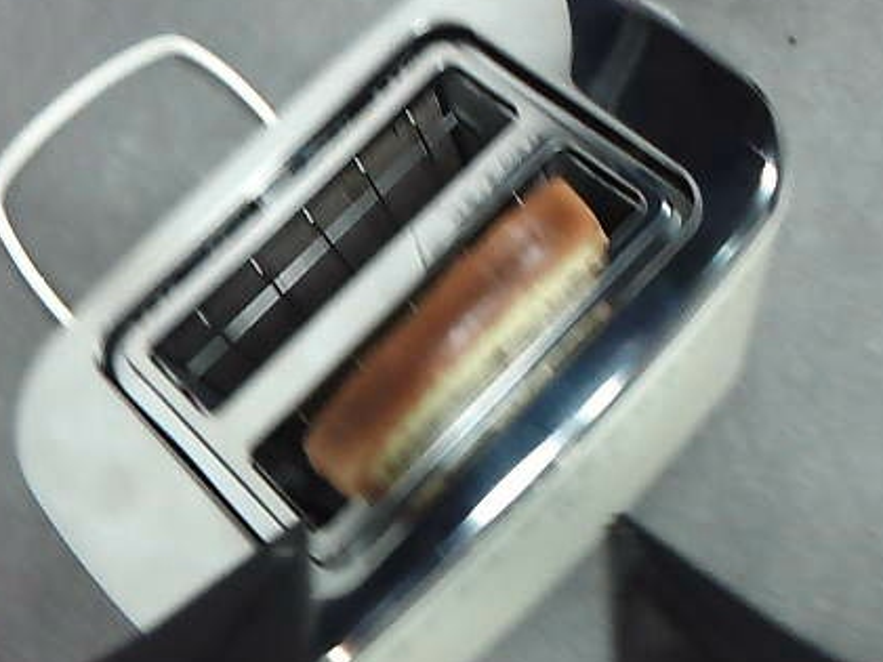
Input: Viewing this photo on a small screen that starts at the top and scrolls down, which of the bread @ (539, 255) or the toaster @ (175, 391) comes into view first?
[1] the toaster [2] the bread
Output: 2
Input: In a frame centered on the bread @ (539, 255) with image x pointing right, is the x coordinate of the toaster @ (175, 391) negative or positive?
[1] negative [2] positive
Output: 1
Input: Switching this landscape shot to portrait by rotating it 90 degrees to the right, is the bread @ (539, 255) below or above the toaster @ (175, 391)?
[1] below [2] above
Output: 1
